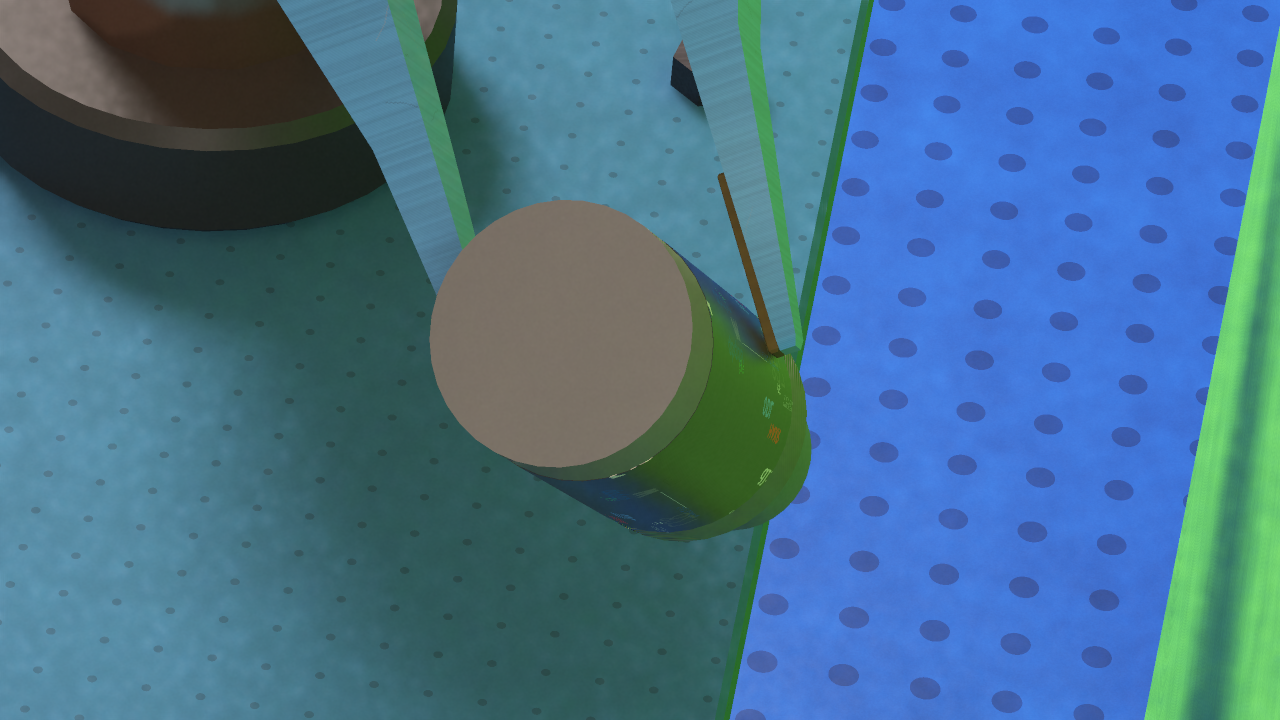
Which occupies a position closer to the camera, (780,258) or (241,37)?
(780,258)

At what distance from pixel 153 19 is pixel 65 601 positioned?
0.171 meters

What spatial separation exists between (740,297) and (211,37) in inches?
6.00

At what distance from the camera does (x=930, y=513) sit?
232.8cm

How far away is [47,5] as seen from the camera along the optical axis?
4.745ft

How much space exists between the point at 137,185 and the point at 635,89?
14.8 centimetres

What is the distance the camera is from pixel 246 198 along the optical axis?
4.683ft

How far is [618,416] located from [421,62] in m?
0.117

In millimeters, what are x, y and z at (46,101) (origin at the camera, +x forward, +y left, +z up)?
(1422, 153, 66)

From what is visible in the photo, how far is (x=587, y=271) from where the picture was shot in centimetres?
91.9

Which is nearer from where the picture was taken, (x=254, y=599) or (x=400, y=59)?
(x=400, y=59)

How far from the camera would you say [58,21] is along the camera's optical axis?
1.442 m

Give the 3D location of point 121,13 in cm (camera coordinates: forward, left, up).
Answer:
(142.7, 13.4, 8.9)

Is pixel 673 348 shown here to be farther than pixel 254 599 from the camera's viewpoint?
No

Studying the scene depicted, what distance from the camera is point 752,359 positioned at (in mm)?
958

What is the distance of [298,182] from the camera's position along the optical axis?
1429mm

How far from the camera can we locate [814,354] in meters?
2.395
